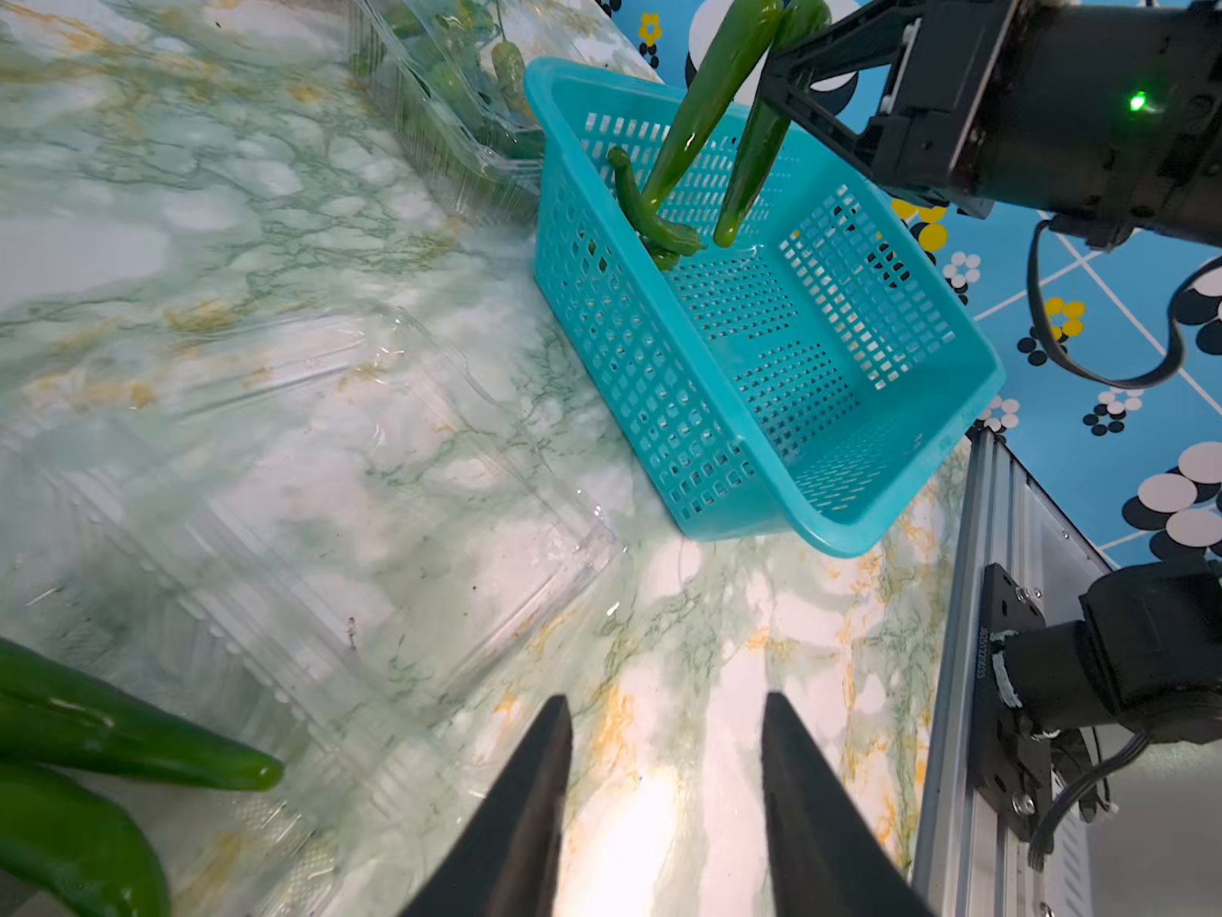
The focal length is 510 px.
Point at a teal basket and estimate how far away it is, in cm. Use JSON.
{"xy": [797, 374], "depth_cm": 44.2}
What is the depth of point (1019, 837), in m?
0.33
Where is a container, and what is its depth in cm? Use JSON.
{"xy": [59, 542], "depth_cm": 16.1}
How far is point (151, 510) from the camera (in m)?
0.18
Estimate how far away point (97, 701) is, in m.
0.14
